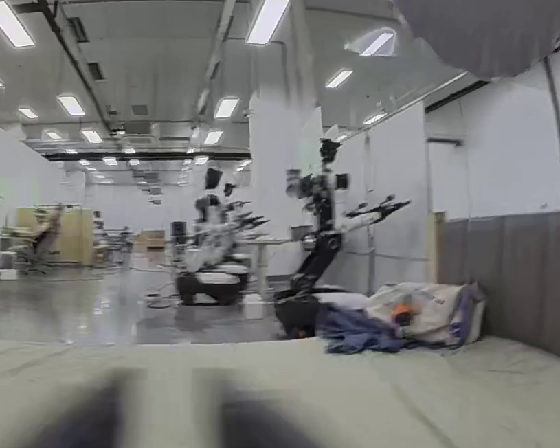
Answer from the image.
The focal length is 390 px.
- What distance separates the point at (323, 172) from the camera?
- approximately 3.06 meters
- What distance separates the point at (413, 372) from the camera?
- approximately 0.86 meters
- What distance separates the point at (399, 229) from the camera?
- approximately 3.40 meters
